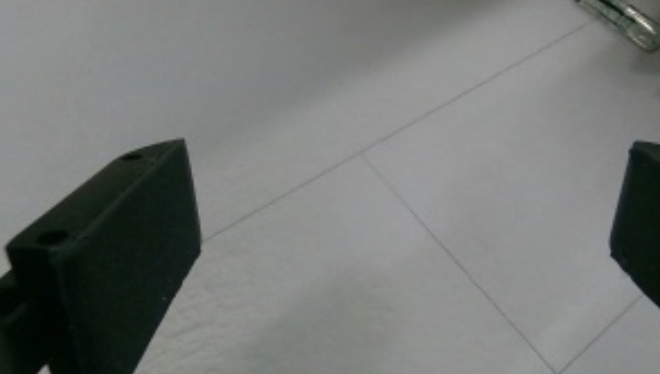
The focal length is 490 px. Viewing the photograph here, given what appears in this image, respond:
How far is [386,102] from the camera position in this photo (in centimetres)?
18.2

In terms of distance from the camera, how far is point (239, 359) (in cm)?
13.2

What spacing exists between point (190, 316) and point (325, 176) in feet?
0.196

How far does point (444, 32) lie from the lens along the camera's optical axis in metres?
0.203

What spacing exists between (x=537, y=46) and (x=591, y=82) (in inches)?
1.06

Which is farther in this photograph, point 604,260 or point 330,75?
point 330,75

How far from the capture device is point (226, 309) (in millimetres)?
140

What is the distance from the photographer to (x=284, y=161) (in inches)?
6.59

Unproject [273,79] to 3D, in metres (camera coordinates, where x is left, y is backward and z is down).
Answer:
(0.020, -0.187, -0.040)

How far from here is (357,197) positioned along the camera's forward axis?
0.160 meters

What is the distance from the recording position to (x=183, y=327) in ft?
0.449

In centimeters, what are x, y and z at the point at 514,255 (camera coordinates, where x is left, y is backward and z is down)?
(-5.8, -14.8, 2.2)

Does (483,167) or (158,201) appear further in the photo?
(483,167)

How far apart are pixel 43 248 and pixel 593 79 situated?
0.196 meters

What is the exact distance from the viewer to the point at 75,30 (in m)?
0.201

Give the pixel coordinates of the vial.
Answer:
(611, 10)

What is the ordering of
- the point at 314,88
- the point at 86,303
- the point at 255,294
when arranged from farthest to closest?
the point at 314,88, the point at 255,294, the point at 86,303

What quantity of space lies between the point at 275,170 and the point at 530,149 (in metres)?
0.090
